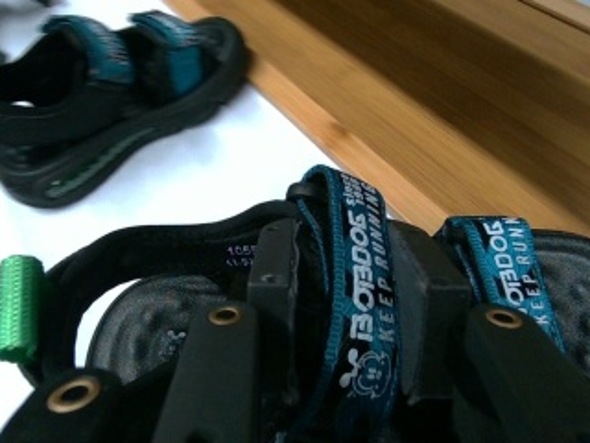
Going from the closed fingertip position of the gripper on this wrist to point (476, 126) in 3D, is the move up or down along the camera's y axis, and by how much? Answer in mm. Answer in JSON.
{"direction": "up", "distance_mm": 67}

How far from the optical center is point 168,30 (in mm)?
248

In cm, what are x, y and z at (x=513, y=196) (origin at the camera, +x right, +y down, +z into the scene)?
(12.3, -1.4, 22.4)

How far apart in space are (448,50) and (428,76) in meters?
0.03

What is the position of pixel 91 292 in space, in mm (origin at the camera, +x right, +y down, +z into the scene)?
(-45, 16, 89)

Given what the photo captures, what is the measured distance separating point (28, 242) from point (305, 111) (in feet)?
0.66

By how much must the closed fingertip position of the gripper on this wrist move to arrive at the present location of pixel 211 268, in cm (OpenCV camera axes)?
(-3.4, 0.7, 0.0)

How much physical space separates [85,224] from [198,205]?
75 millimetres

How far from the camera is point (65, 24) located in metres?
0.23

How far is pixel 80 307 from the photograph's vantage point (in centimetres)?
8.5

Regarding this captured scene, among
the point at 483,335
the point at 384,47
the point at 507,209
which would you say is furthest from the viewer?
the point at 384,47

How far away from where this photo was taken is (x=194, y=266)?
0.11 m

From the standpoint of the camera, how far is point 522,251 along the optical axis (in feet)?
0.29

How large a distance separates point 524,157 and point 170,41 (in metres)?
0.23

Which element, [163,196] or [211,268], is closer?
[211,268]

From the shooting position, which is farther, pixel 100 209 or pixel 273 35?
pixel 273 35

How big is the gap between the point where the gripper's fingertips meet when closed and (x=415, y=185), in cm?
14.1

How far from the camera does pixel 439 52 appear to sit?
0.958ft

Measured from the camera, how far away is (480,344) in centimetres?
6.1

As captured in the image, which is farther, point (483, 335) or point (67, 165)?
point (67, 165)

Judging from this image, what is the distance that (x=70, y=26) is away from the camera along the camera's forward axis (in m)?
0.23

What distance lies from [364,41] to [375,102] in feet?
0.22

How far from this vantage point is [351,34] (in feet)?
1.04

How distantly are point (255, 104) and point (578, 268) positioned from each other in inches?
9.35

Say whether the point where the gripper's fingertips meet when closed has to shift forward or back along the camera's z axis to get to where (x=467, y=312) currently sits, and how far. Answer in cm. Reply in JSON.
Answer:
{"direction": "back", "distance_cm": 4.2}

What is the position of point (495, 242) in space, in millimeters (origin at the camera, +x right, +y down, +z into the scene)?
(46, 5, 90)

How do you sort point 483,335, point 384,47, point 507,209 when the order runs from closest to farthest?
1. point 483,335
2. point 507,209
3. point 384,47
